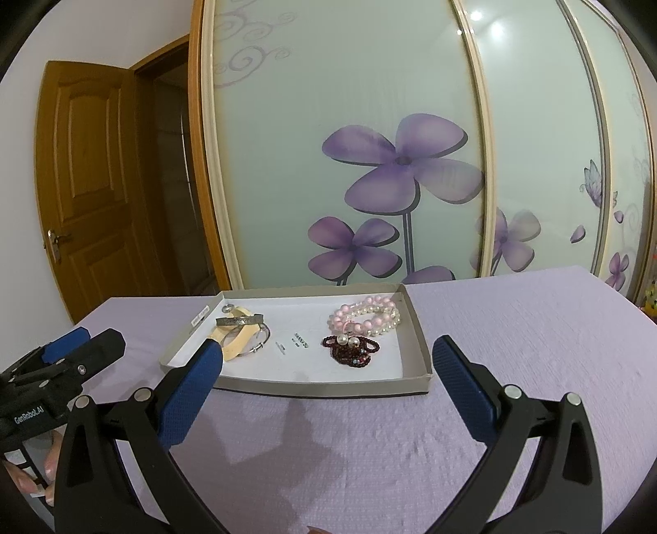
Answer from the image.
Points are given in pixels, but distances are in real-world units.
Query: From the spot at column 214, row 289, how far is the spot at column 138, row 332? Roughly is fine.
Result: 214 cm
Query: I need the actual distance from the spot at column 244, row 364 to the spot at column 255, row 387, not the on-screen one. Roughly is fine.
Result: 6 cm
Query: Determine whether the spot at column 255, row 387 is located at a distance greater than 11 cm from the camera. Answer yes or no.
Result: Yes
